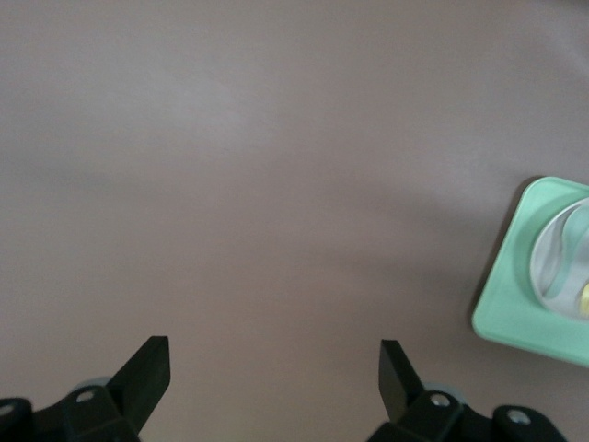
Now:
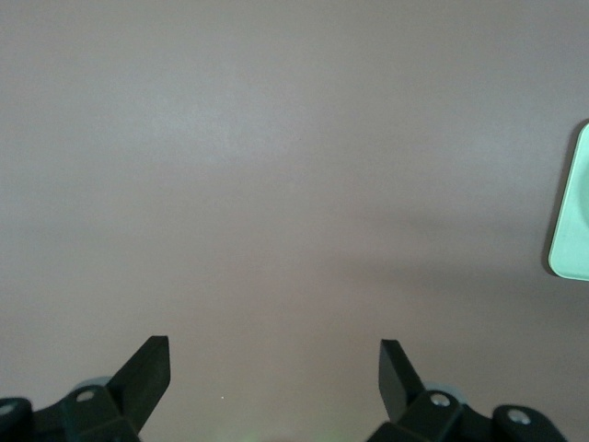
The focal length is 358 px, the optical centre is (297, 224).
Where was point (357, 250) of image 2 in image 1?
[275, 276]
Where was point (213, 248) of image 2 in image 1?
[118, 252]
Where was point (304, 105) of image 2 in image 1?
[235, 110]
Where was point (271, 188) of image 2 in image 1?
[188, 196]
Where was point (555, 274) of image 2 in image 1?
[475, 331]
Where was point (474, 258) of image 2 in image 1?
[397, 303]
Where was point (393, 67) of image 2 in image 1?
[338, 84]
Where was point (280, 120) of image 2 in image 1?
[206, 122]
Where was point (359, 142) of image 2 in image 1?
[291, 161]
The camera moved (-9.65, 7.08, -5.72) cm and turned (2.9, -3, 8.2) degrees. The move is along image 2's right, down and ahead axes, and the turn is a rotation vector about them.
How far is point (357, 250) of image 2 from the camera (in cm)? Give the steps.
In image 1: (275, 276)
Lens distortion: small
Without the rotation = (275, 276) rotated by (-2.9, 3, -8.2) degrees = (303, 296)
Disparity in x = 303 - 357 = -54 px
Pixels from centre = 303 - 297 = 6 px
Depth = (focal length · move right - pixels from centre · move ahead) / disparity = (358 · (-9.65) - 6 · (-5.72)) / (-54) = (-3454.7 - (-34.32)) / (-54) = -3420.38 / (-54) = 63.3 cm
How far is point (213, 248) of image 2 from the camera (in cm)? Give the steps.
In image 1: (118, 252)
Lens distortion: small
Without the rotation = (118, 252) rotated by (-2.9, 3, -8.2) degrees = (147, 293)
Disparity in x = 147 - 213 = -66 px
Pixels from centre = 147 - 297 = -150 px
Depth = (focal length · move right - pixels from centre · move ahead) / disparity = (358 · (-9.65) - (-150) · (-5.72)) / (-66) = (-3454.7 - 858) / (-66) = -4312.7 / (-66) = 65.3 cm
